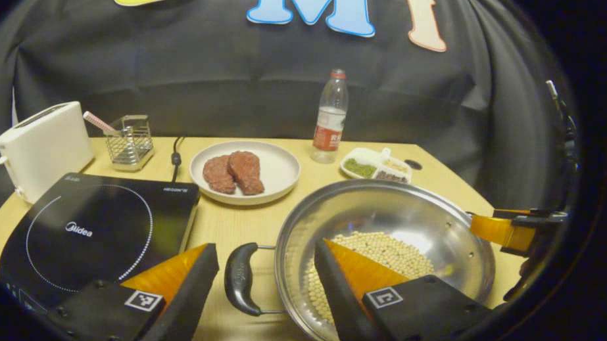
Input: depth of the cooktop at (97, 230)
(A) 0.542 m (B) 0.279 m (C) 0.144 m (D) 1.054 m
Output: (C)
Input: the depth at pixel (207, 83)?
(A) 2.017 m (B) 0.739 m (C) 1.221 m (D) 0.447 m
Output: (D)
Input: I need the actual distance from the pot at (386, 238) to pixel (331, 102), not the on-screen one.
(A) 0.311 m (B) 0.641 m
Output: (A)
Input: Need depth of pixel (197, 2) from the camera.
(A) 0.302 m (B) 0.767 m (C) 0.189 m (D) 0.481 m
Output: (A)
Input: Find the distance between the pot at (386, 238) and the camera.
(A) 0.155 m (B) 0.496 m (C) 0.277 m
Output: (C)
Input: As seen in the photo, which lies farther from the camera: pixel (209, 303) or pixel (179, 267)?
(A) pixel (209, 303) (B) pixel (179, 267)
Output: (A)
Input: Estimate depth: pixel (259, 217).
(A) 0.564 m (B) 0.307 m
Output: (B)
